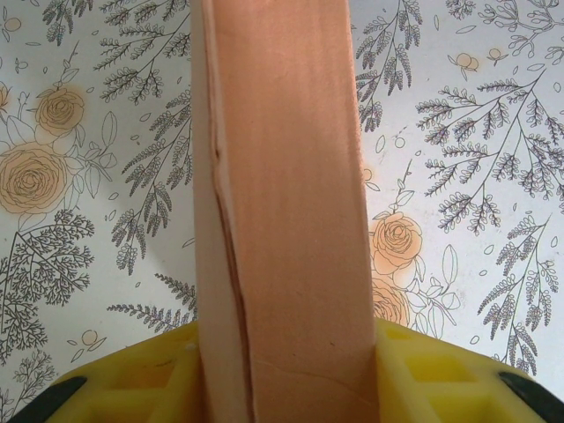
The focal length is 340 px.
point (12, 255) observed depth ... 17.5 cm
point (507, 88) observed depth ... 20.3 cm
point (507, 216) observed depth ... 18.7 cm
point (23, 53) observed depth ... 19.9 cm
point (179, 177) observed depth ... 18.6 cm
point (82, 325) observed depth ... 16.9 cm
